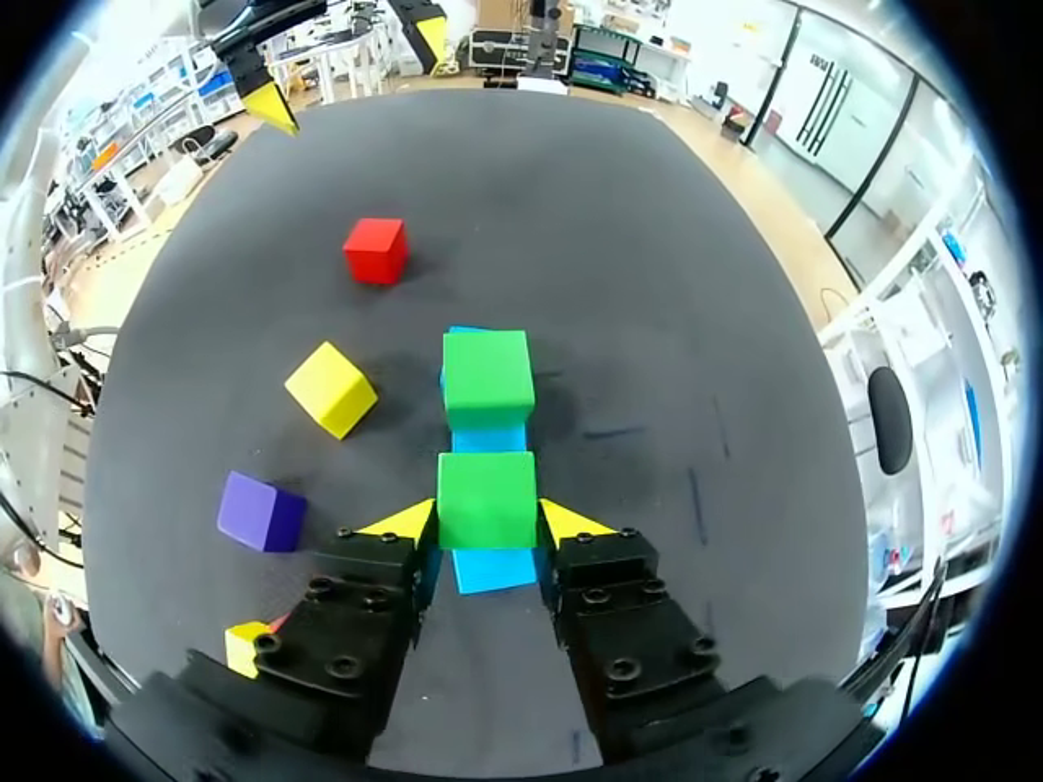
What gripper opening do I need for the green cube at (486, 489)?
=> 2.9 cm.
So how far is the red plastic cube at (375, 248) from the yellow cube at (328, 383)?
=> 8.7 cm.
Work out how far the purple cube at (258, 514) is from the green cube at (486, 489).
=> 10.3 cm.
